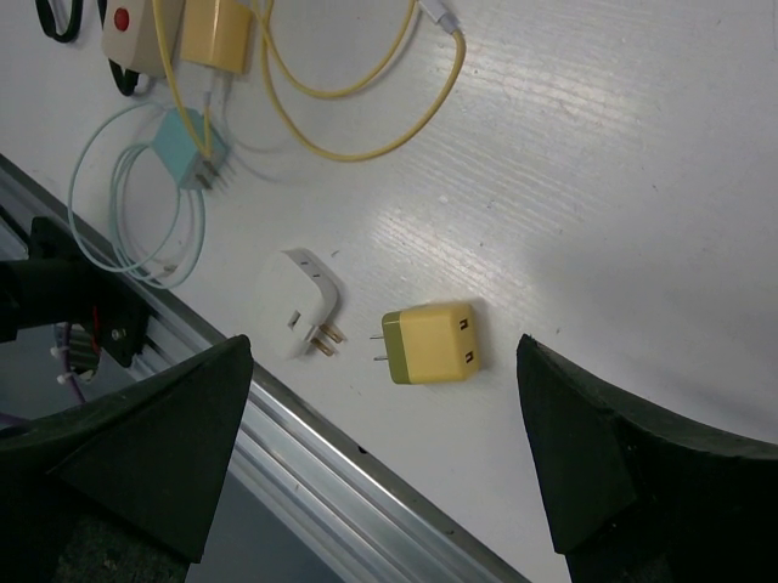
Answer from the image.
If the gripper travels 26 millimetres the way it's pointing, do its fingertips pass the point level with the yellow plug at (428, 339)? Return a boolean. False
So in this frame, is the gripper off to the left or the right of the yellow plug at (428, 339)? Left.
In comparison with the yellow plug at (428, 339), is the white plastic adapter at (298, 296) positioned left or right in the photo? Left.
